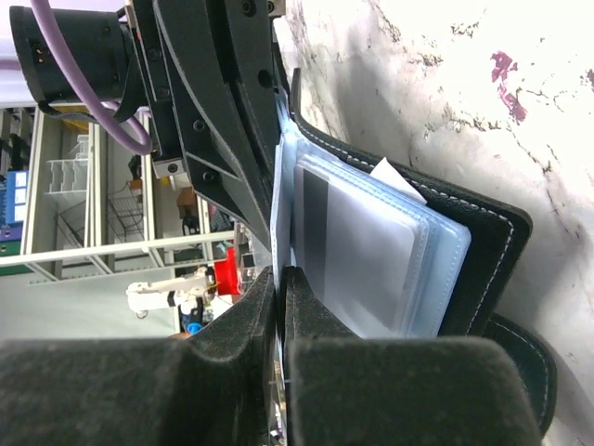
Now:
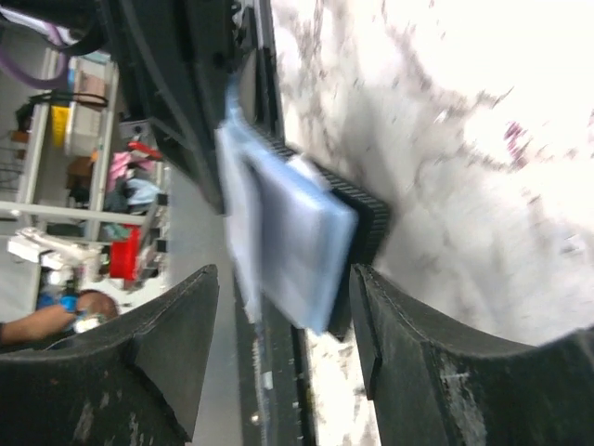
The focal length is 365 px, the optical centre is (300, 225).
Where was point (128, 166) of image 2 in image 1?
hidden
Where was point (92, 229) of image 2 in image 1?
[207, 249]
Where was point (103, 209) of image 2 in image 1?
[211, 230]
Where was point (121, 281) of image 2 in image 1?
[229, 296]
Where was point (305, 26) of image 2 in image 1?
[292, 8]
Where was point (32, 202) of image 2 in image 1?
[155, 237]
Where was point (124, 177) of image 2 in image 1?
hidden
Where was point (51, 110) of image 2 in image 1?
hidden
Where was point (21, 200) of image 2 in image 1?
[147, 237]
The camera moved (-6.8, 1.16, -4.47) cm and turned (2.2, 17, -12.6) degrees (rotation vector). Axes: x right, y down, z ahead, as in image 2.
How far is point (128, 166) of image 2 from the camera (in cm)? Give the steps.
Match in image 1: hidden, so can't triangulate
Depth by eye ~ 210.4 cm
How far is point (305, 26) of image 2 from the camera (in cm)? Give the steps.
Match in image 1: (292, 8)
Lens distortion: small
With the camera's turn undone = (292, 8) rotated by (-2.2, -17, 12.6) degrees = (230, 12)
Disparity in x = 230 - 305 = -75 px
Pixels from centre = 230 - 300 = -70 px
Depth = (focal length * move right - pixels from centre * move ahead) / disparity = (365 * (-6.8) - (-70) * (-4.47)) / (-75) = (-2482 - 312.9) / (-75) = -2794.9 / (-75) = 37.3 cm
